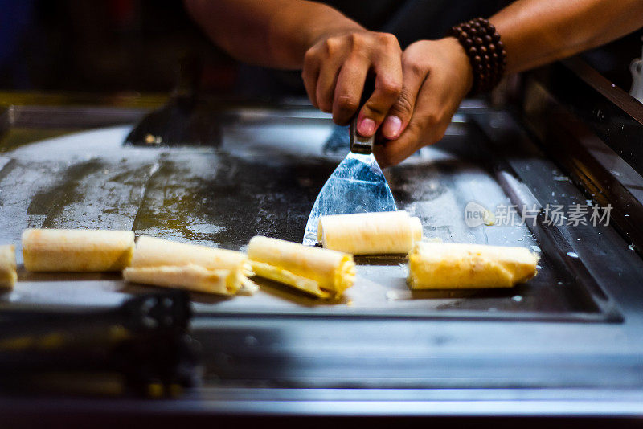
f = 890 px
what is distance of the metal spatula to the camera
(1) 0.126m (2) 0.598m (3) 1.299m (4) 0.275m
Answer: (2) 0.598m
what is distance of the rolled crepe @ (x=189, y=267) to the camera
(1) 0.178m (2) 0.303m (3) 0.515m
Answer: (3) 0.515m
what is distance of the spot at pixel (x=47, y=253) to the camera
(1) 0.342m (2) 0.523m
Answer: (2) 0.523m
